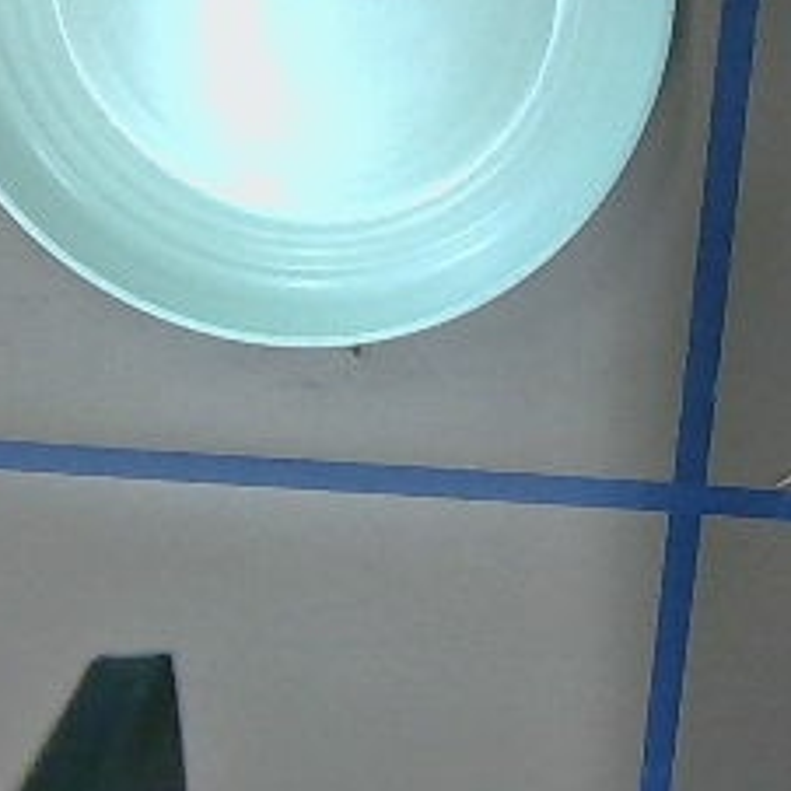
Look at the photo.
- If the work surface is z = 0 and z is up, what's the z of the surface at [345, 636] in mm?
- 0 mm
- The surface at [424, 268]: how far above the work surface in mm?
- 17 mm
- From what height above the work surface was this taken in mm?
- 440 mm
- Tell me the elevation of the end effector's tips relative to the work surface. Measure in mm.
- 303 mm
